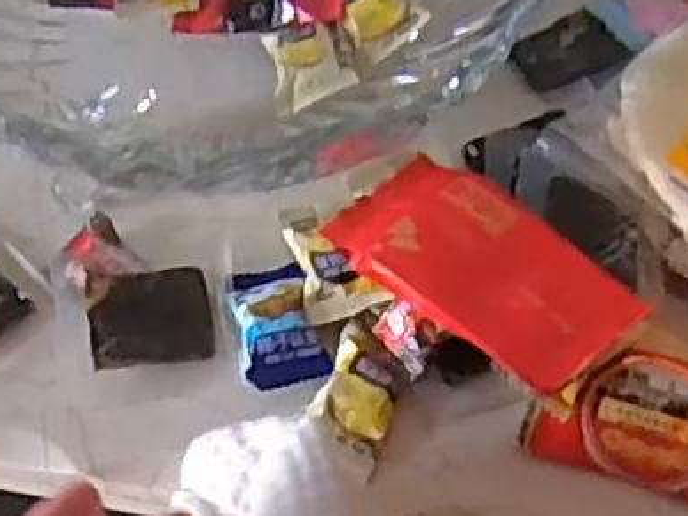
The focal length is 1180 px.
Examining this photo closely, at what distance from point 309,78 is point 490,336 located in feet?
0.371

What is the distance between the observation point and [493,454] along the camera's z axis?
0.392 meters

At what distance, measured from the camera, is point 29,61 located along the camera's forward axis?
0.440 metres

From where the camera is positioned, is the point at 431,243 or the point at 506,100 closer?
the point at 431,243

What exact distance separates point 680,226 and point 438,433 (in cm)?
10.1

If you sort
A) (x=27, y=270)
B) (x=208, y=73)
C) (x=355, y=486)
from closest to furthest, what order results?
(x=355, y=486) → (x=27, y=270) → (x=208, y=73)

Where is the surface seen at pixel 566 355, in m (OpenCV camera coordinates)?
(0.069, 0.031, 0.372)

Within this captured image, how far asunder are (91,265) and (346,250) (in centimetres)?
8.9

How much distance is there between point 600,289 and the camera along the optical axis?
39.1cm

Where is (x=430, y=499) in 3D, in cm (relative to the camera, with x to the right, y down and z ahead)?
(2.8, 7.8, 38.1)

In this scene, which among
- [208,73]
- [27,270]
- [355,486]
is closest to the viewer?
[355,486]

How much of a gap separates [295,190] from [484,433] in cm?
11.3

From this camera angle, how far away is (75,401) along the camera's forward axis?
1.294 feet

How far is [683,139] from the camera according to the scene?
0.380 m

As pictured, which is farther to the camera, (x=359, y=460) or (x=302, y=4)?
(x=302, y=4)

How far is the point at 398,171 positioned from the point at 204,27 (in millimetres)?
91

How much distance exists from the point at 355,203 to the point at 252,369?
73 mm

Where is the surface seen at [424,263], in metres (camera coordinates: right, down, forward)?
(0.026, 0.002, 0.392)

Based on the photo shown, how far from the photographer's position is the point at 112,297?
400 millimetres

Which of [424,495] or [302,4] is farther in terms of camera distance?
[302,4]

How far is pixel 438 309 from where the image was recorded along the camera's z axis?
384 mm

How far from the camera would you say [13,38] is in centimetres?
43.2

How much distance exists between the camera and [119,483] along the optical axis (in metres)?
0.385
